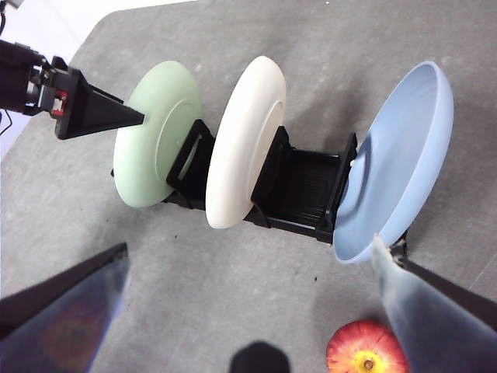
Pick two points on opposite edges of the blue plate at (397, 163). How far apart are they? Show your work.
Physical span: about 16.7 cm
Edge pixels: (349, 261), (443, 73)
Span in pixels = sqrt((443 - 349)^2 + (261 - 73)^2) = 210 px
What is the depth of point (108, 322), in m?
0.113
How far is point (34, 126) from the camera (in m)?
0.813
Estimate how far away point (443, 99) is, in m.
0.257
